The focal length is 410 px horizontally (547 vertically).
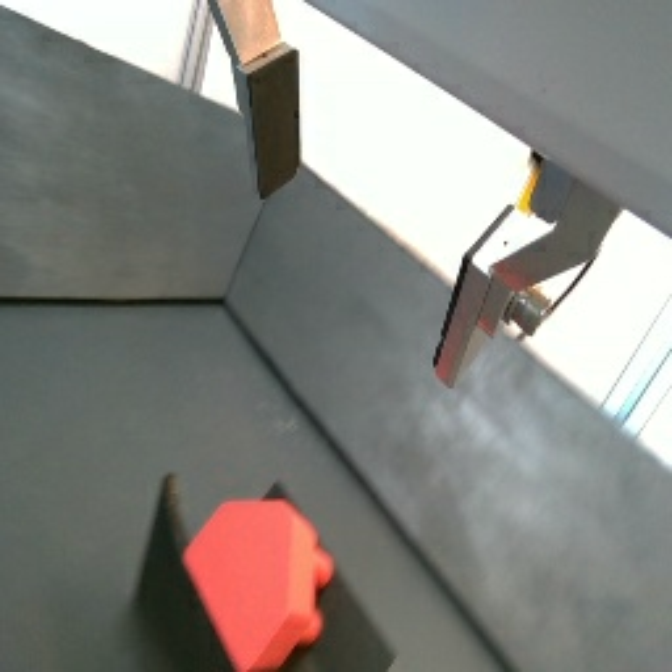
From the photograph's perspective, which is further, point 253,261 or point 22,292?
point 253,261

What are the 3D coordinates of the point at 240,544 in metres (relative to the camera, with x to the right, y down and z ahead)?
(-0.041, 0.073, 0.193)

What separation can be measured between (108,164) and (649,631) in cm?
59.0

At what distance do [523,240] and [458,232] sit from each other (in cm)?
49.7

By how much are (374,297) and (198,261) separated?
22.0 centimetres

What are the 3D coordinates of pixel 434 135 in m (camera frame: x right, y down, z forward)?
(0.149, -0.215, 0.575)

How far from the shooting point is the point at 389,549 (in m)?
0.37

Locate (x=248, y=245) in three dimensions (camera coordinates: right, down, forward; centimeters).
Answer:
(-11.1, -9.7, 57.1)

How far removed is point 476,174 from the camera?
1.779 ft

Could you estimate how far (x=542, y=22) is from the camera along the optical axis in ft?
0.21

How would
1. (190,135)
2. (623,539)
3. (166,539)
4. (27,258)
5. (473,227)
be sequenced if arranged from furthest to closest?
(473,227) > (190,135) > (27,258) > (623,539) > (166,539)

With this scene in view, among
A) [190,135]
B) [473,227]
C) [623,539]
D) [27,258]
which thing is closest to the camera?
[623,539]

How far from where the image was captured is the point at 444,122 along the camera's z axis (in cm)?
56.5

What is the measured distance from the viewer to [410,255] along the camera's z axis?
516mm

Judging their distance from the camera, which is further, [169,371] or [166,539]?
[169,371]

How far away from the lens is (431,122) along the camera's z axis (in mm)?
578

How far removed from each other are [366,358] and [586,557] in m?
0.25

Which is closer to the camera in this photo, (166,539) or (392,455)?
(166,539)

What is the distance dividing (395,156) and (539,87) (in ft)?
1.90

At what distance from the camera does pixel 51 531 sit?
0.813 ft

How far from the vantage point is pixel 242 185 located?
0.57 m

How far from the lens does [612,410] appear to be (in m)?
0.44

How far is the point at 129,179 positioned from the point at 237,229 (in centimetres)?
14.8
